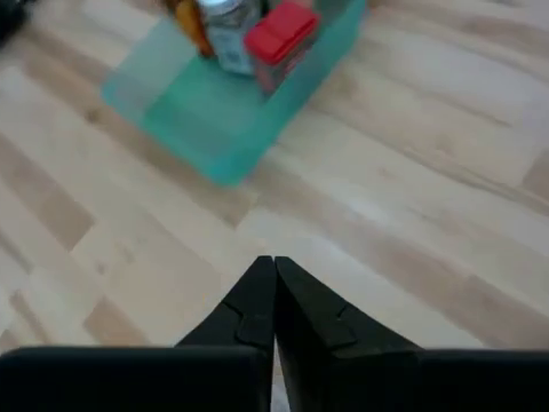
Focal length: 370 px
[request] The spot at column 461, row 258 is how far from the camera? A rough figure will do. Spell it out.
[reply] three hundred thirty-two millimetres
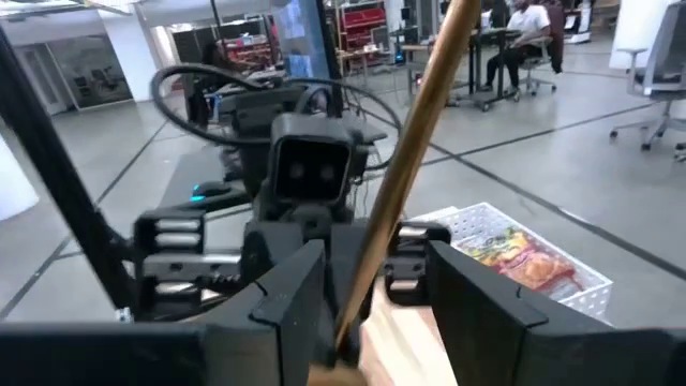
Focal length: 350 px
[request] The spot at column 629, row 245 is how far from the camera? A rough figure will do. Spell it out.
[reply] two thousand sixty-three millimetres
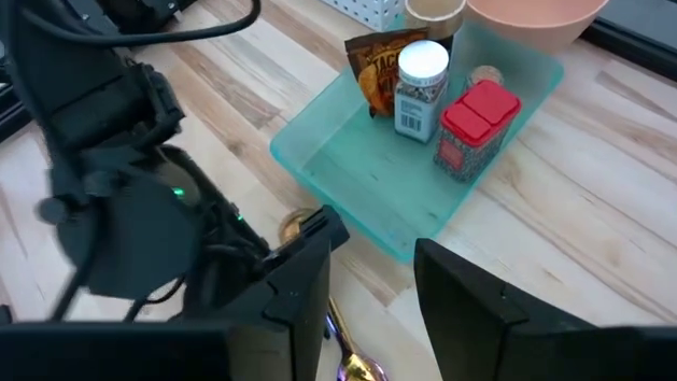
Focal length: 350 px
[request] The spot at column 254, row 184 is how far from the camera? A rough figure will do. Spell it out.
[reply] four hundred eighteen millimetres
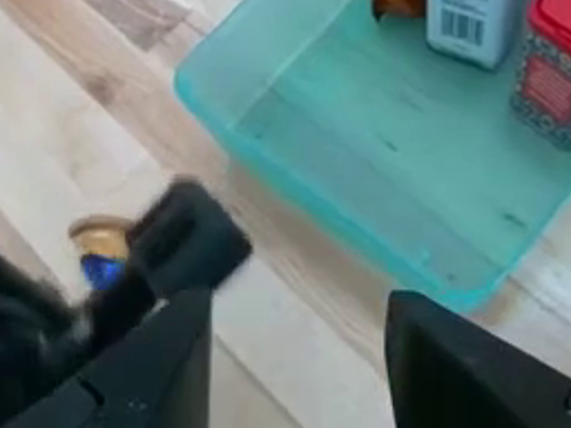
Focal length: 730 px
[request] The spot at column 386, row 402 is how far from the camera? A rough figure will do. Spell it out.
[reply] three hundred fifty millimetres
